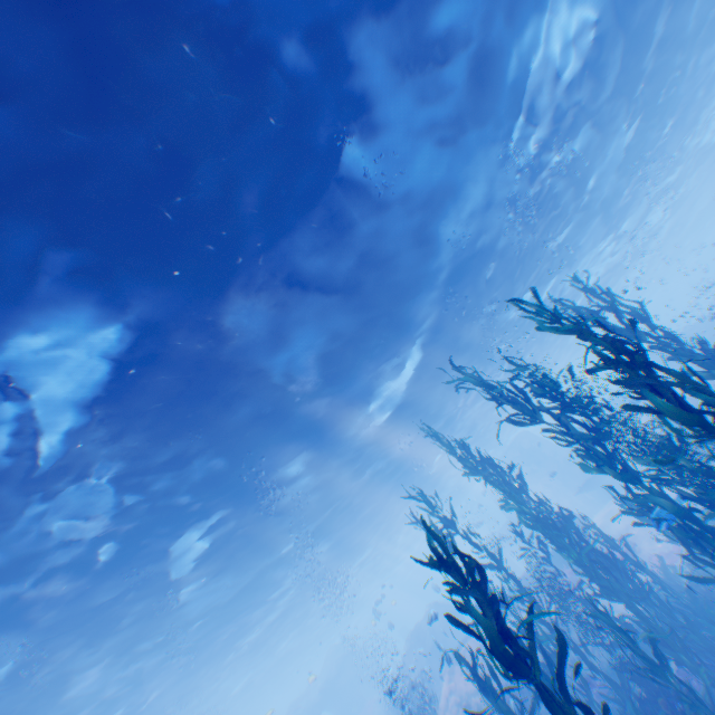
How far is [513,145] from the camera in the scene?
39.5ft

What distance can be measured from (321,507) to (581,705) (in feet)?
57.5

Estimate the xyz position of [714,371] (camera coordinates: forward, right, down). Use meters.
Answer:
(7.45, 7.43, 0.29)

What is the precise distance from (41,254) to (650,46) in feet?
69.2

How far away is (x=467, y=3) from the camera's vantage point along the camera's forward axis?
26.2ft

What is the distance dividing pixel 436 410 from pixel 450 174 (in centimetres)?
1545

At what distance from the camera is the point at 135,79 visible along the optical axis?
209 inches

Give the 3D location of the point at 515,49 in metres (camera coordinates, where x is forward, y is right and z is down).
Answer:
(9.63, 4.26, -8.29)

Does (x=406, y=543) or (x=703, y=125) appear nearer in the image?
(x=703, y=125)

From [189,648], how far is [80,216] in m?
24.2

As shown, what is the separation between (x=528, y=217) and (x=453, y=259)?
4924 millimetres

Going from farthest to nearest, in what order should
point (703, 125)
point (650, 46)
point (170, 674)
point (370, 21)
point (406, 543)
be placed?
point (406, 543)
point (703, 125)
point (170, 674)
point (650, 46)
point (370, 21)

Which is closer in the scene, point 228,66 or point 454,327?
point 228,66

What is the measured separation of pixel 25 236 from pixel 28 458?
16.3ft

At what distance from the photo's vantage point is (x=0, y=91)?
15.0 ft

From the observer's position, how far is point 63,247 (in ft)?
19.5

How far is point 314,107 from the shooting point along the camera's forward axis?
7188mm

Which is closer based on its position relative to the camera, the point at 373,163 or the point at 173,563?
the point at 373,163

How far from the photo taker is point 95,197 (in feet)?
19.1

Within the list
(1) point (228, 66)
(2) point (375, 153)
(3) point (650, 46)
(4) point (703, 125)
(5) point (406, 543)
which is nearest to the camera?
(1) point (228, 66)

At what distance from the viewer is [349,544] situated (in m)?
29.2

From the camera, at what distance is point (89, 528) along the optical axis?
32.9 ft

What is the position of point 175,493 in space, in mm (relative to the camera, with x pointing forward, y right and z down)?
(11492, -5836, 4363)
